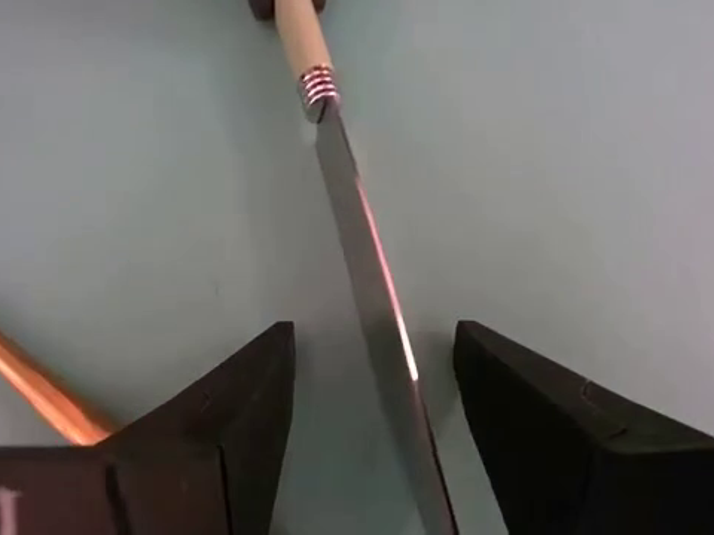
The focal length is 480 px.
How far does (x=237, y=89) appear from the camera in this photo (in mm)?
128

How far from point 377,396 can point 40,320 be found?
8.1 centimetres

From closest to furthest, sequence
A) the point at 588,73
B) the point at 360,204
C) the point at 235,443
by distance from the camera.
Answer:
the point at 235,443
the point at 360,204
the point at 588,73

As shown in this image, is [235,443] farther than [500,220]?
No

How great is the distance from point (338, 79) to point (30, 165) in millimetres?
84

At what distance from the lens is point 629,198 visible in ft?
0.402

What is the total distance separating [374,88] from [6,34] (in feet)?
0.347

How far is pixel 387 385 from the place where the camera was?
10.7 centimetres

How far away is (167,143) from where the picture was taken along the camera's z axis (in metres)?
0.124

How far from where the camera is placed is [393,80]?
0.130 m

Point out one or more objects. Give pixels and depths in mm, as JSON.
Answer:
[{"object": "silver blade", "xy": [374, 283], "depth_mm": 109}]

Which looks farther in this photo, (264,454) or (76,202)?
(76,202)

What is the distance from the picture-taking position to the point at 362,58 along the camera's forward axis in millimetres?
132

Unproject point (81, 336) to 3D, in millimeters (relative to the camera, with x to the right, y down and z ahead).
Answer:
(-65, 16, 111)

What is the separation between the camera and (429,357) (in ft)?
0.369

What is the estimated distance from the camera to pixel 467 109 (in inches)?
5.05

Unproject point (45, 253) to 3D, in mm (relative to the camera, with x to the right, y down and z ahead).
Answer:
(-77, -3, 116)

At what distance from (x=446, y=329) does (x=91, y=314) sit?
84 millimetres
